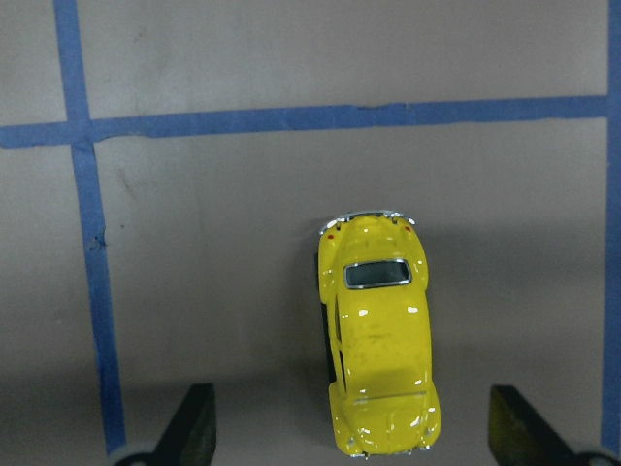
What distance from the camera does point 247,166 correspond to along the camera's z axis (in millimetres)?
198

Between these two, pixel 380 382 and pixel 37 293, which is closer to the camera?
pixel 380 382

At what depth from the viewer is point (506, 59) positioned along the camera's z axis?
0.634 feet

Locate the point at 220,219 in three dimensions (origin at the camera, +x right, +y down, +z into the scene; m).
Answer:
(-0.042, -0.006, 0.201)

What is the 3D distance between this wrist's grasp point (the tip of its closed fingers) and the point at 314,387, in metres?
0.054

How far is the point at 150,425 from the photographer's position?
8.38 inches

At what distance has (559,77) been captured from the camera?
0.637 ft

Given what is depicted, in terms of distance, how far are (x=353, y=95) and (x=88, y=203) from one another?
4.98 inches

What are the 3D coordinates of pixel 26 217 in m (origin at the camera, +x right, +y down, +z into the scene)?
(-0.129, -0.006, 0.201)

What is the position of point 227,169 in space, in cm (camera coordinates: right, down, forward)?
(-3.9, -2.8, 19.8)

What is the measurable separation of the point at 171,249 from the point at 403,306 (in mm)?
106

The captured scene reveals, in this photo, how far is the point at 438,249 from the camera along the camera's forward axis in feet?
0.666

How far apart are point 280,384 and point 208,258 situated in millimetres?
68

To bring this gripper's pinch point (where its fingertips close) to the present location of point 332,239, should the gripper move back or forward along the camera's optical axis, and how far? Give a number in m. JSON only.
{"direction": "forward", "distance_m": 0.022}

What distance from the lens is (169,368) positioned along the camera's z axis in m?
0.209

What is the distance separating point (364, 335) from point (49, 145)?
0.519ft

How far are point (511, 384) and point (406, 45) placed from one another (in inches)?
6.39

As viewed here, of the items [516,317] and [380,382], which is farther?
[516,317]

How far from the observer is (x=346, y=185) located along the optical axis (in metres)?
0.199

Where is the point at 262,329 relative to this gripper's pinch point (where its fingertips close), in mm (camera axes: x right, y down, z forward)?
(-36, -14, 47)

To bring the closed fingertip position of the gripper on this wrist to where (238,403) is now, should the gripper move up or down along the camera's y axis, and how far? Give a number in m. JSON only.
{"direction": "down", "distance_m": 0.022}

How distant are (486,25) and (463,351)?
14.5 centimetres

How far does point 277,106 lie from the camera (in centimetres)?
19.5

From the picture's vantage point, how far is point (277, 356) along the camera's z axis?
0.685 ft

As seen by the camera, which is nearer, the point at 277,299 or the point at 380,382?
the point at 380,382
